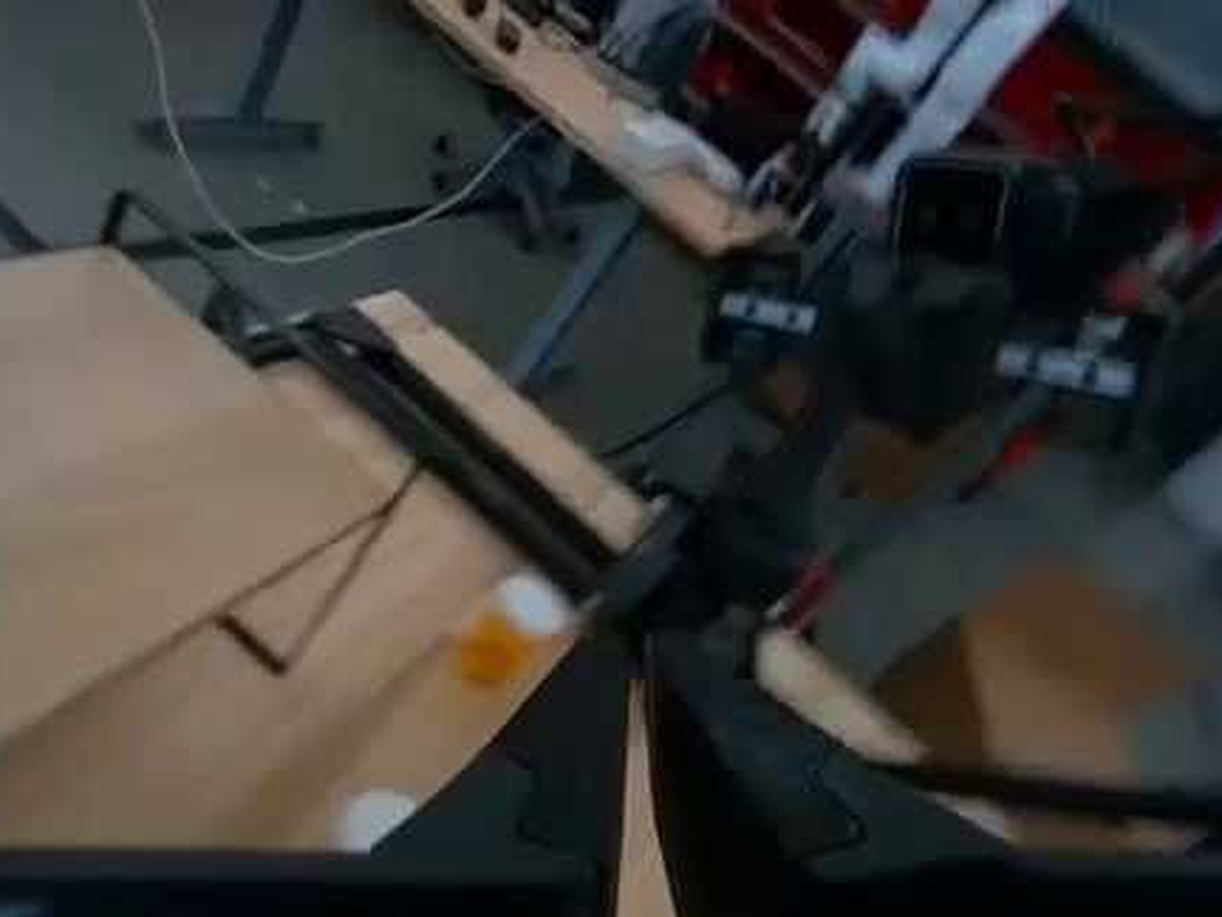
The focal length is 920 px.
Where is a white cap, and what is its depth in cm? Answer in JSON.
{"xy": [536, 607], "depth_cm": 58.4}
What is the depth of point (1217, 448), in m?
4.09
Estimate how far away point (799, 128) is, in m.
2.41
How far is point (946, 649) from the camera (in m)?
2.54
